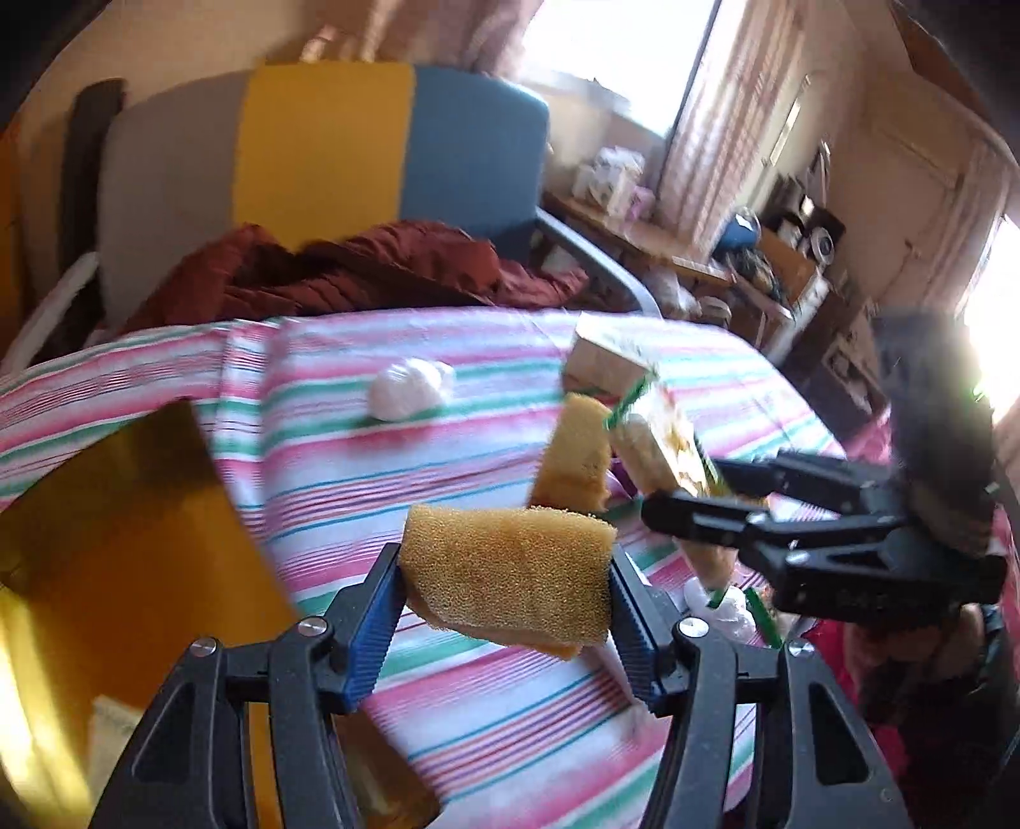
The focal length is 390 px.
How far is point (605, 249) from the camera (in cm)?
98.1
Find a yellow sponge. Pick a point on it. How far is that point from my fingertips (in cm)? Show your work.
Where the fingertips would meet: pixel (500, 547), depth ≈ 13.1 cm
Yellow sponge: pixel (575, 462), depth ≈ 26.6 cm
Forward = object depth − fingertip depth = 26.6 − 13.1 = 13.5 cm
Right of the fingertips ≈ 5.1 cm
Down from the fingertips ≈ -2.3 cm
Straight-line distance = √(forward² + right² + down²) = √(13.5² + 5.1² + (-2.3)²) = 14.6 cm
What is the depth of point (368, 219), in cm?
74.0
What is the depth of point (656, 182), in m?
1.239
